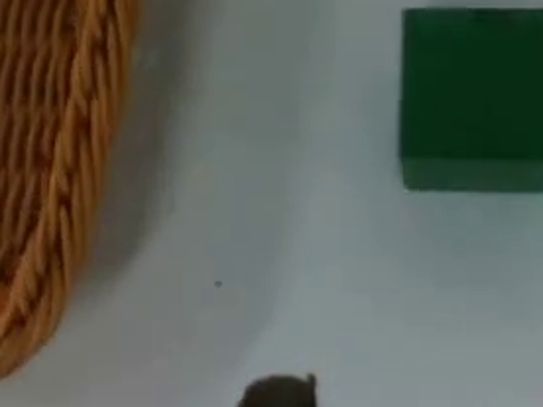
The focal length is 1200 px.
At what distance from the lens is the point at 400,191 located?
407 millimetres

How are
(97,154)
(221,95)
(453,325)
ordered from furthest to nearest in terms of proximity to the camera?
(221,95)
(453,325)
(97,154)

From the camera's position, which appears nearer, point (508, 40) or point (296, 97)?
point (508, 40)

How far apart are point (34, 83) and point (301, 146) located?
0.312 feet

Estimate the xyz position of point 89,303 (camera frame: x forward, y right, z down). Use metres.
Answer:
(0.417, -0.061, 0.034)

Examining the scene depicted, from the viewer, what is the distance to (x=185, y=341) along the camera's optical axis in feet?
1.341

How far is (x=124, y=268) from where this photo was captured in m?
0.417

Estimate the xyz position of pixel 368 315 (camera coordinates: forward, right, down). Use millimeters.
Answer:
(400, 32, 37)

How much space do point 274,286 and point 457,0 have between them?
119mm

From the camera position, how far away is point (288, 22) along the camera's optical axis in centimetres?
42.6

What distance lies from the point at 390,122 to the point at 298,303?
2.75 inches

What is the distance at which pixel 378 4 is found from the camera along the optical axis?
422 mm

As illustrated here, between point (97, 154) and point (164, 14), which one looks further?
point (164, 14)

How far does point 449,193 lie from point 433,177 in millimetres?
21

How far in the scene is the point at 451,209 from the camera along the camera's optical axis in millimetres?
403

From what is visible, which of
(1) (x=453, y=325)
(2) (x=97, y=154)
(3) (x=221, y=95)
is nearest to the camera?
(2) (x=97, y=154)

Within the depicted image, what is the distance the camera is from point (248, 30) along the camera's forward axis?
16.85 inches

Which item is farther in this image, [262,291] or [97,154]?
[262,291]

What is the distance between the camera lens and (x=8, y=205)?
41.5cm

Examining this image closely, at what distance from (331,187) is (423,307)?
5.2 centimetres

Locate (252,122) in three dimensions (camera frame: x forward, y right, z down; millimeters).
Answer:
(421, -7, -28)

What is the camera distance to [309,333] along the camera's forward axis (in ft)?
1.320

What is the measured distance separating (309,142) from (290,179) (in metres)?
0.015
